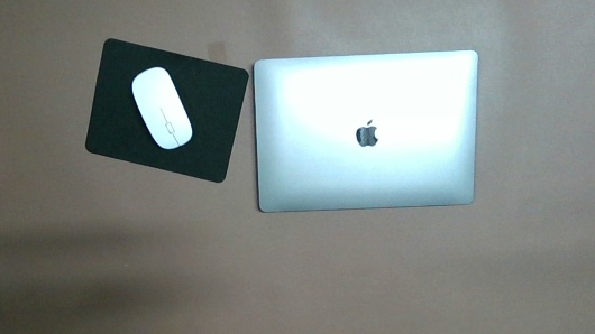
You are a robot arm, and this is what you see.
Quick one: is the silver-grey laptop under 100 millimetres wide?
No.
How long is the silver-grey laptop, measured along its longest visible side? Use mm. Number only.
301
So how far away from us is the silver-grey laptop in this picture? Use mm. Number only.
601
